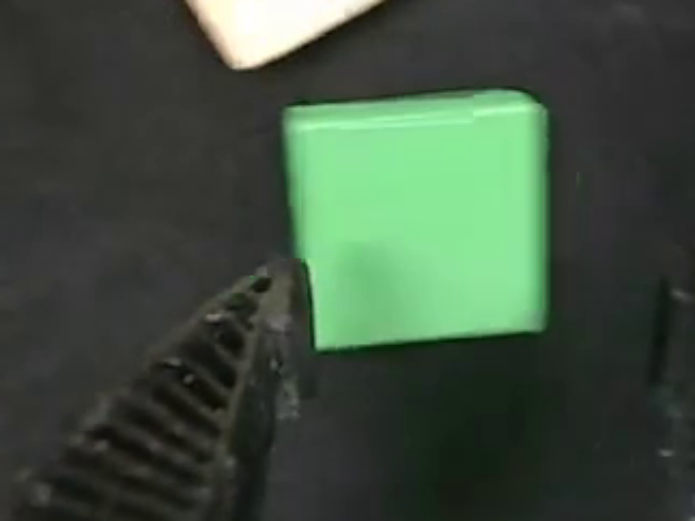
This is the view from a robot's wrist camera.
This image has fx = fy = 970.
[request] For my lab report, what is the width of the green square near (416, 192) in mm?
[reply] around 37 mm
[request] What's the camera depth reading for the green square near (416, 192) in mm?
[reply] around 139 mm
